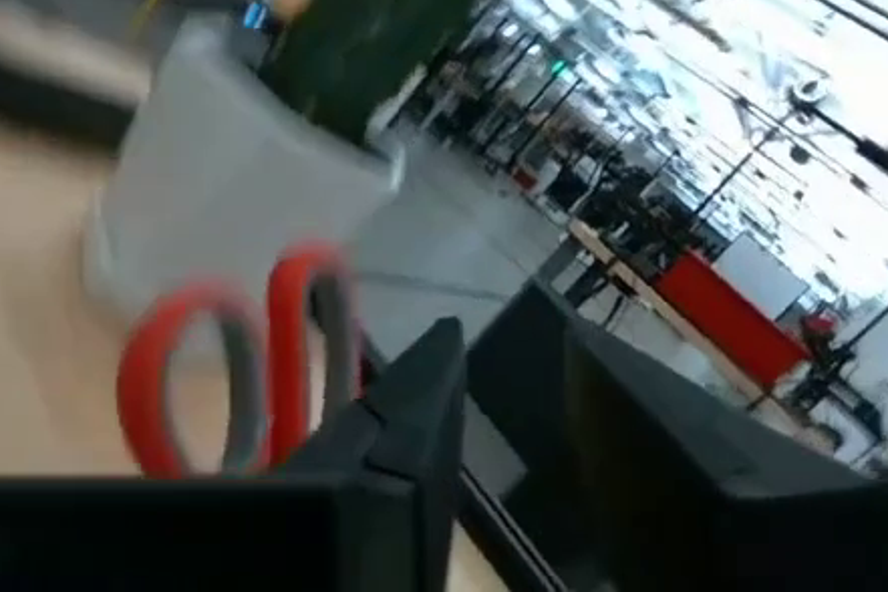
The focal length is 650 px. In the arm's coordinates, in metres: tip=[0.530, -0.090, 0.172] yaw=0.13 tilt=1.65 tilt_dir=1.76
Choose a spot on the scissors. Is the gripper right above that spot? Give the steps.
Scissors: pixel (252, 450)
Going straight down, the gripper lands: below the picture
Gap right in the picture ≈ -0.018 m
Gap up in the picture ≈ 0.030 m
Picture right, in the arm's axes = (cos(yaw), sin(yaw)) = (cos(0.13), sin(0.13)) = (0.992, 0.130)
Picture up, in the arm's axes = (-sin(yaw), cos(yaw)) = (-0.130, 0.992)
Move = gap right × picture right + gap up × picture up = -0.018 × (0.992, 0.130) + 0.030 × (-0.130, 0.992) = (-0.022, 0.027) m
New position = tip + move = (0.530, -0.090) + (-0.022, 0.027) = (0.508, -0.063) m
Length of the move = √((-0.022)² + 0.027²) = 0.035 m
Lined up (within 0.02 m)? 0.035 ≥ 0.02, so no
